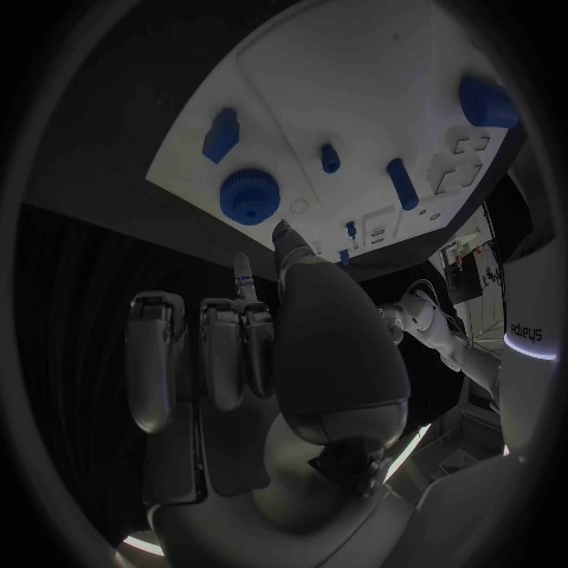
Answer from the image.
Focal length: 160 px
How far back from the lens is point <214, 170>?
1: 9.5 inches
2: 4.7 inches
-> 2
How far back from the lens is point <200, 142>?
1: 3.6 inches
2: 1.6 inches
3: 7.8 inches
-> 1
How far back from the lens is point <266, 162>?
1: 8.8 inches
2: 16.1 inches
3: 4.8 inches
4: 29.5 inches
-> 3
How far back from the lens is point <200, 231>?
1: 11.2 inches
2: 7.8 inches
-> 2
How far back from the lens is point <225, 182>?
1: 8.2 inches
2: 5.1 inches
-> 2
